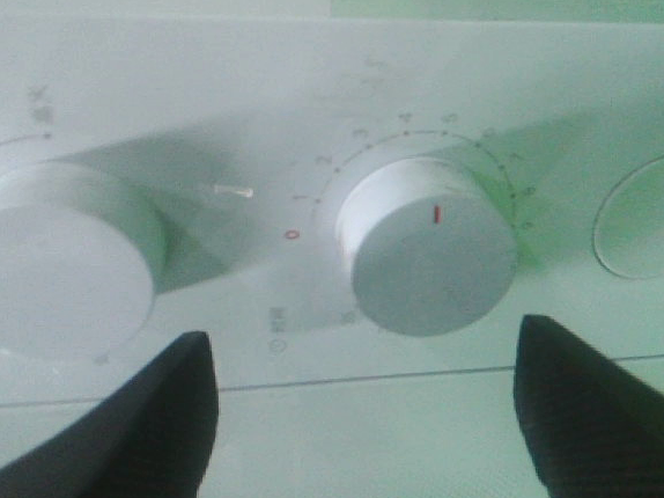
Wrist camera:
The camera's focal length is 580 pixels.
Q1. What lateral correction lines the TCP up with the round button seen at (657, 214)? Round it.
A1. right 7 centimeters

Q2. How would the gripper need to translate, in its own coordinates, for its tips to touch the dial knob seen at (426, 247)? Round it.
A2. right 2 centimeters, up 2 centimeters and forward 1 centimeter

Q3. Up or down in my own frame, to aim at the round button seen at (657, 214)?
A3. up

Q4. Forward gap along the gripper's axis between gripper tips and the round button seen at (657, 214)? Round it.
A4. 3 centimeters

